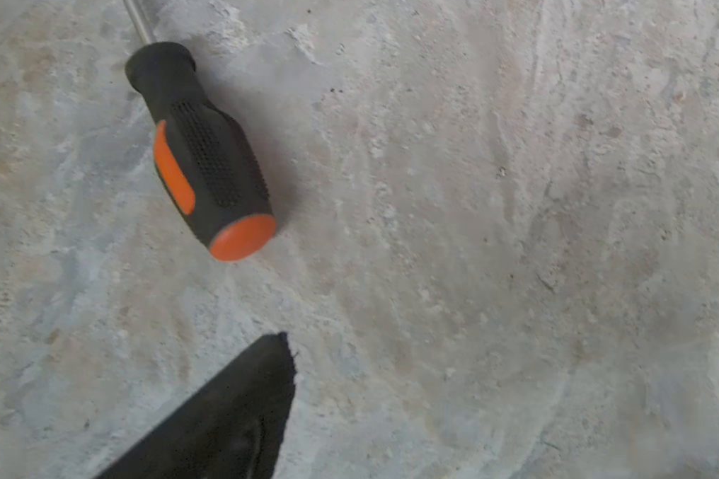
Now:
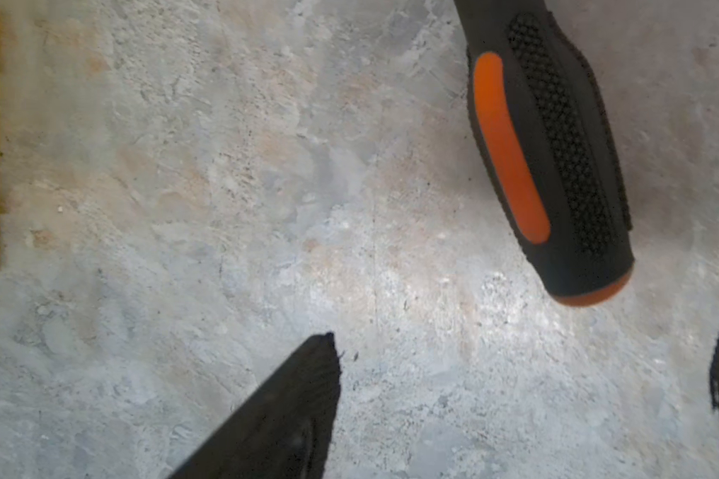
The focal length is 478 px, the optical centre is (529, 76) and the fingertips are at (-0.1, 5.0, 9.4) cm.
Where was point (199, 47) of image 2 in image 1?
out of view
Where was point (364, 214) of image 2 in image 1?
[101, 291]
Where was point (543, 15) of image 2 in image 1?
[200, 99]
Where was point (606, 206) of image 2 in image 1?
[236, 180]
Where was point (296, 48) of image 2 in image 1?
[56, 192]
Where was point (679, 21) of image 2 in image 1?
[302, 94]
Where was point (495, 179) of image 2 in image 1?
[168, 190]
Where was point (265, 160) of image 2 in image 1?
[22, 281]
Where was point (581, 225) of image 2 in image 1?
[215, 192]
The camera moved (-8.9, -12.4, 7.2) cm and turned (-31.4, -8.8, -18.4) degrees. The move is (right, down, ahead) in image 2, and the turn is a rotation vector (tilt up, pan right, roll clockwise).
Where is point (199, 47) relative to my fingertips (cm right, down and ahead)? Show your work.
In image 1: out of view, so can't triangulate
Depth by eye ≈ 14.1 cm
Right of the camera = (x - centre x) · depth / focal length = (199 - 529) · 14.1 / 478 = -9.7 cm
Down from the camera = (y - centre y) · depth / focal length = (47 - 76) · 14.1 / 478 = -0.9 cm
Offset = (right, down, depth) - fingertips = (-9.7, -0.9, 14.1) - (-0.1, 5.0, 9.4) = (-9.6, -5.9, 4.7) cm
Would closing now pinch that exact spot? no
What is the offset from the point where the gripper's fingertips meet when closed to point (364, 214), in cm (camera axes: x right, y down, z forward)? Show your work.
In image 1: (101, 291)
Lens distortion: small
Corrected for the turn = (101, 291) rotated by (31.4, 8.8, 18.4) degrees = (222, -104)
Shift in y = -104 - 214 = -318 px
Pixels from centre = -104 - 76 = -180 px
Depth = (focal length · move down - pixels from centre · move ahead) / shift = (478 · (-12.4) - (-180) · 7.2) / (-318) = (-5927.2 - (-1296)) / (-318) = -4631.2 / (-318) = 14.6 cm
Right of the camera ≈ -5.0 cm
Down from the camera ≈ 3.9 cm
Offset = (right, down, depth) - fingertips = (-5.0, 3.9, 14.6) - (-0.1, 5.0, 9.4) = (-4.9, -1.1, 5.2) cm
Would closing now pinch that exact spot? no
